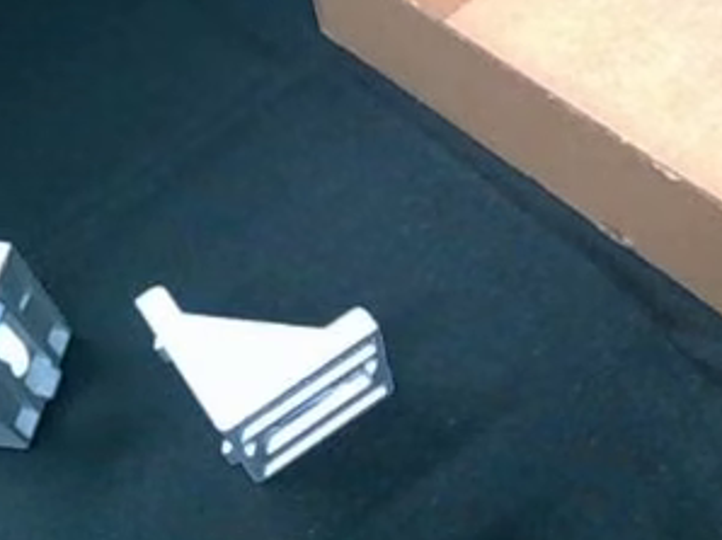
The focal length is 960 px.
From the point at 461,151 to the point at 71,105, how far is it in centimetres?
12.2

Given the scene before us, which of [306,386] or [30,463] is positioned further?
[30,463]

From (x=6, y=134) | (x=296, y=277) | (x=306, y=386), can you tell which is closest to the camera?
(x=306, y=386)

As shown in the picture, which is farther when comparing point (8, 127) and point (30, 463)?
point (8, 127)

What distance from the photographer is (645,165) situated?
217 millimetres

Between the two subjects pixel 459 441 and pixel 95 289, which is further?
pixel 95 289

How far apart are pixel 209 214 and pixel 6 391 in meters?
0.07

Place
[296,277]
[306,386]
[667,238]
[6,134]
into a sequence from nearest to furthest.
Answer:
[306,386], [667,238], [296,277], [6,134]

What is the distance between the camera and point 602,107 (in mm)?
271

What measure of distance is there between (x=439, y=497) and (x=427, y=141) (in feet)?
0.34

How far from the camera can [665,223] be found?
0.23 metres

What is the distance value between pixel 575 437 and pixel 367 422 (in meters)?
0.05

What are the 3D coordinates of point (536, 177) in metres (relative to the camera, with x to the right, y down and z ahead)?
(0.048, -0.025, 0.258)

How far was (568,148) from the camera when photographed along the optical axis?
23.7 cm

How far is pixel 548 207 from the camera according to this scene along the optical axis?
25.5cm

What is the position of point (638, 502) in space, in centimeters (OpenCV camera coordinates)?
(6.2, 5.2, 21.0)

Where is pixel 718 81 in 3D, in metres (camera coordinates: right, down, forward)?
(0.104, -0.055, 0.272)

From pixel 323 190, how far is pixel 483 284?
0.178 ft

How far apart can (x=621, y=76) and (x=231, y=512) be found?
16.5 cm

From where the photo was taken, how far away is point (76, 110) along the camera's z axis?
29.5cm

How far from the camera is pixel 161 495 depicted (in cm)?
22.5

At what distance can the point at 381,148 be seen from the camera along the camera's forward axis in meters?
0.27

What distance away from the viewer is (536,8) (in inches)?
11.67
